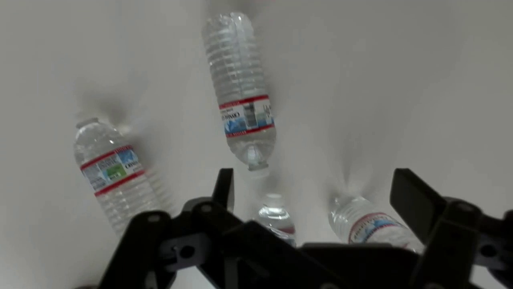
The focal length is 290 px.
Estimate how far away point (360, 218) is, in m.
0.319
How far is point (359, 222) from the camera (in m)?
0.312
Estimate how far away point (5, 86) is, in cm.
40.2
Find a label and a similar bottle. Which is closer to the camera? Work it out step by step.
Label: at (246, 117), depth ≈ 34.7 cm
Similar bottle: at (362, 225), depth ≈ 30.3 cm
Compare the depths: 30.3 < 34.7
Closer to the camera: similar bottle
